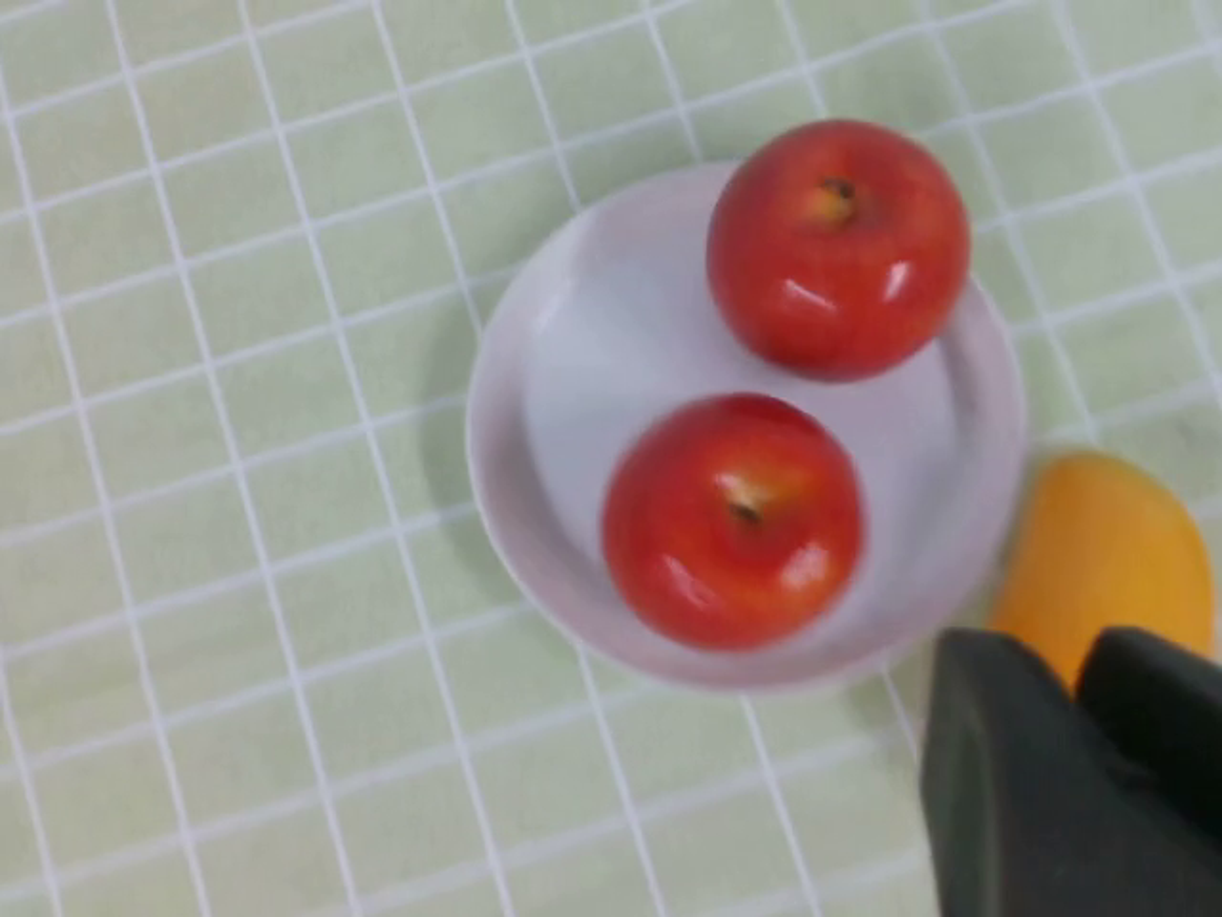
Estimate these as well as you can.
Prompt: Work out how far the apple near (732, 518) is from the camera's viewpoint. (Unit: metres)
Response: approximately 0.33 metres

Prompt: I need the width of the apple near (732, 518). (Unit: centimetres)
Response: approximately 8 centimetres

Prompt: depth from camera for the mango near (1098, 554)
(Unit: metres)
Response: approximately 0.34 metres

